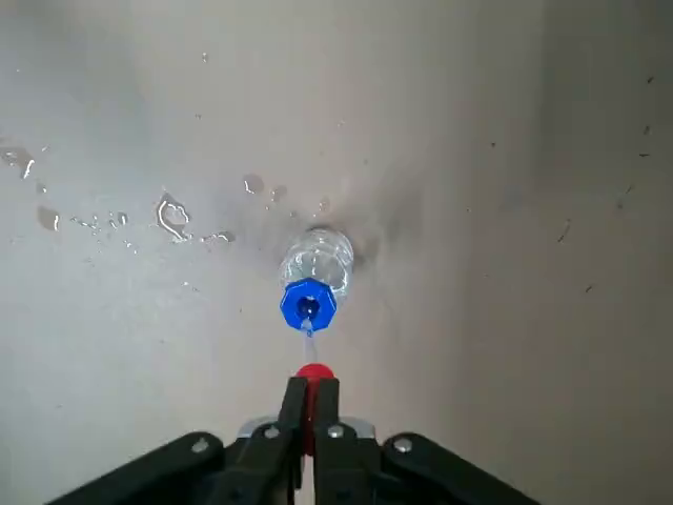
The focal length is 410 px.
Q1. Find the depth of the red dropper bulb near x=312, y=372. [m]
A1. 0.156 metres

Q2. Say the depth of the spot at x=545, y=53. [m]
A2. 0.304 metres

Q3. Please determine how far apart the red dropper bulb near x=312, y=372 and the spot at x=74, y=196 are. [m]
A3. 0.320 metres

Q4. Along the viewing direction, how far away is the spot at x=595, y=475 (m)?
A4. 0.414 metres

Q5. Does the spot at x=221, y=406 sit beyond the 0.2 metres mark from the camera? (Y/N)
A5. Y

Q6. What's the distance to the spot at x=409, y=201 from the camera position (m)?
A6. 0.343 metres

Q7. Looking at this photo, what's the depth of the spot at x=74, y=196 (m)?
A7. 0.361 metres

